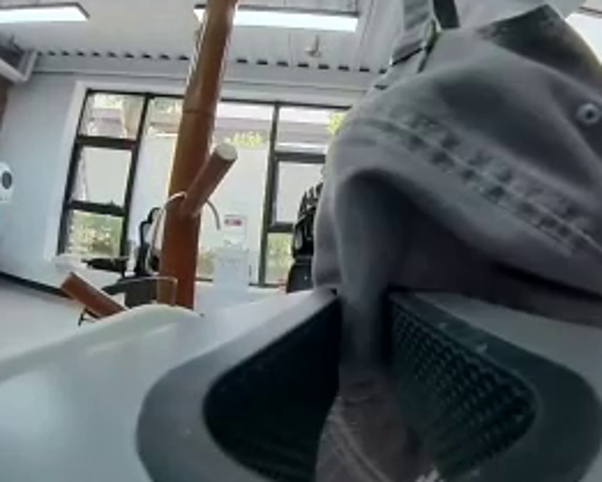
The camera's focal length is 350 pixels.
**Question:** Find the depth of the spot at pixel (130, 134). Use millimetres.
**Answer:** 4043 millimetres

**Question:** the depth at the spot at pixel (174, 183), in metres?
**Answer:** 0.301 metres

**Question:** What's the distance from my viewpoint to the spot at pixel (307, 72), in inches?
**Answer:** 139.4 inches

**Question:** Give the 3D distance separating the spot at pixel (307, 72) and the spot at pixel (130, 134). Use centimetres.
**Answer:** 232.7 centimetres

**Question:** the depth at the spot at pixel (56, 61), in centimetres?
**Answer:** 369.0 centimetres

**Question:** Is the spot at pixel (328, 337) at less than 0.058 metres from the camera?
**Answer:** No

